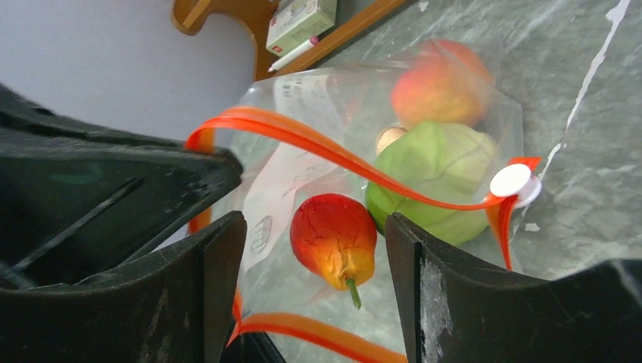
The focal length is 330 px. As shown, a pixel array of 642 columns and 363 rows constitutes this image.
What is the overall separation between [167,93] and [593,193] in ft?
1.87

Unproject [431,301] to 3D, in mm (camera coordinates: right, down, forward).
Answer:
(26, 30, 82)

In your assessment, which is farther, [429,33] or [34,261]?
[429,33]

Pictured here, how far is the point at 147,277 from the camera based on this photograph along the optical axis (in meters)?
0.07

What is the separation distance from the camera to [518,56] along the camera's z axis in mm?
271

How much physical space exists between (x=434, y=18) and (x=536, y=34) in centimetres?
11.0

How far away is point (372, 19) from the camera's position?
380 mm

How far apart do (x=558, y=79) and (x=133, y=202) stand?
289 mm

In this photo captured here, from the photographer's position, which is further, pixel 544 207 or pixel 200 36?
pixel 200 36

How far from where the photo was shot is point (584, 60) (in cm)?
23.6

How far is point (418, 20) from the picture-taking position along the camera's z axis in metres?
0.36

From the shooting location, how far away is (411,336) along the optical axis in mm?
102

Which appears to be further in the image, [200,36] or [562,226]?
[200,36]

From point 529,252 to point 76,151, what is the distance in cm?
26.9

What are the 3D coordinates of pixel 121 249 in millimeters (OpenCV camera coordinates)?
(-82, 28, 131)

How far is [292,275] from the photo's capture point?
40.8 cm

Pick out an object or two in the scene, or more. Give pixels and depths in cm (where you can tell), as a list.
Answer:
- small red-orange toy fruit [333, 238]: 16.9 cm
- red-orange zipper [318, 147]

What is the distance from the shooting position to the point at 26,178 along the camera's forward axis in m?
0.11
